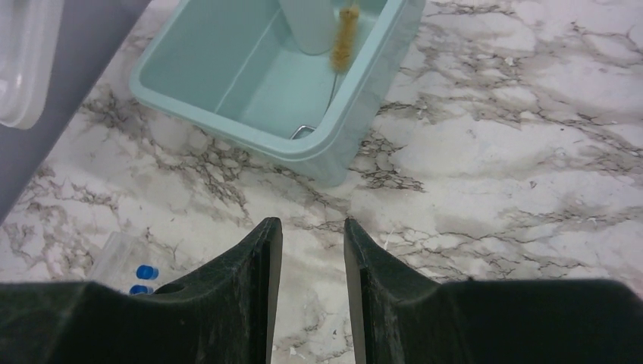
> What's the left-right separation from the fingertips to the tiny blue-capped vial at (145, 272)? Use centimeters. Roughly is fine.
It comes to 16 cm left.
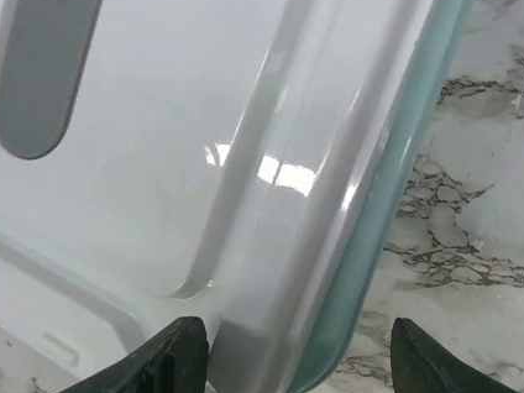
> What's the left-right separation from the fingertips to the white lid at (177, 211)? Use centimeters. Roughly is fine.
It comes to 3 cm left.
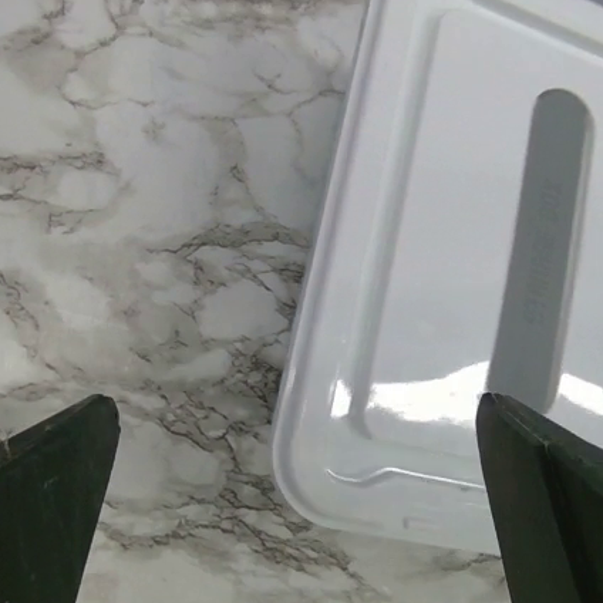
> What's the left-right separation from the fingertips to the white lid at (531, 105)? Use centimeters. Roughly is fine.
It comes to 11 cm right.
